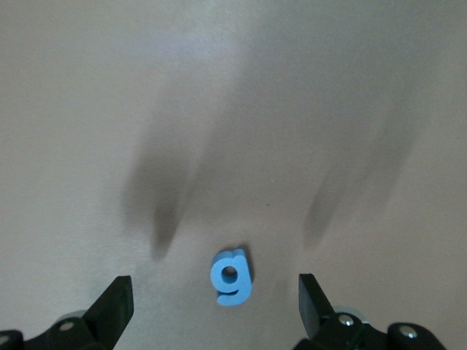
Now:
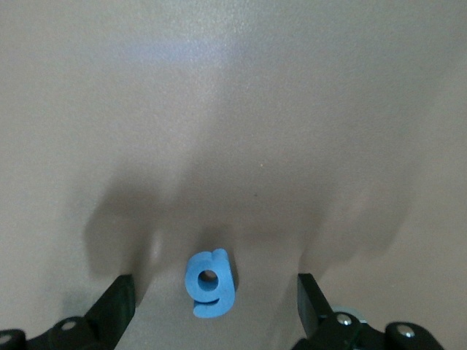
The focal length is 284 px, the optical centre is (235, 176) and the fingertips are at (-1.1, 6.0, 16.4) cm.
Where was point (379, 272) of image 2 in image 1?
[374, 270]
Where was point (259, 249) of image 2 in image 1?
[271, 249]
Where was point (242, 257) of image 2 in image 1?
[257, 255]
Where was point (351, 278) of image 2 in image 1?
[350, 275]
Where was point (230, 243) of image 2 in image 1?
[247, 244]
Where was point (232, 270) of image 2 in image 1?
[249, 267]
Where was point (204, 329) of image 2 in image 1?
[226, 316]
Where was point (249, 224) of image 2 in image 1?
[262, 229]
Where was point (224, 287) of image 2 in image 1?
[242, 281]
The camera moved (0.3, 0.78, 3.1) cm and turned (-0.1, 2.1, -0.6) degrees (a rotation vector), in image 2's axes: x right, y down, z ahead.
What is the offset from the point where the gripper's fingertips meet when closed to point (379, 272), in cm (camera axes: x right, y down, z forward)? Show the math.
In image 1: (374, 270)
Lens distortion: small
Corrected for the turn = (374, 270) rotated by (0.1, -2.1, 0.6) degrees = (360, 269)
Disparity in x = 360 - 379 = -19 px
Pixels from centre = 360 - 235 = 125 px
Depth = (focal length * move right - pixels from centre * move ahead) / disparity = (284 * 0.3 - 125 * 3.1) / (-19) = (85.2 - 387.5) / (-19) = -302.3 / (-19) = 15.9 cm
Right of the camera: about 8.2 cm
Down from the camera: about 5.5 cm
From the fingertips = (right, down, depth) - fingertips = (8.2, 5.5, 15.9) - (-1.1, 6.0, 16.4) = (9.3, -0.5, -0.5) cm
Between the fingers? no
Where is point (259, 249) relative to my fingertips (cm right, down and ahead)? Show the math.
In image 1: (271, 249)
Lens distortion: small
Corrected for the turn = (271, 249) rotated by (0.1, -2.1, 0.6) degrees = (260, 249)
Disparity in x = 260 - 259 = 1 px, too small to triangulate
Estimated depth: about 14.8 cm
Right of the camera = (x - centre x) * depth / focal length = (259 - 235) * 14.8 / 284 = 1.3 cm
Down from the camera = (y - centre y) * depth / focal length = (249 - 176) * 14.8 / 284 = 3.8 cm
From the fingertips = (right, down, depth) - fingertips = (1.3, 3.8, 14.8) - (-1.1, 6.0, 16.4) = (2.4, -2.2, -1.6) cm
Between the fingers? no
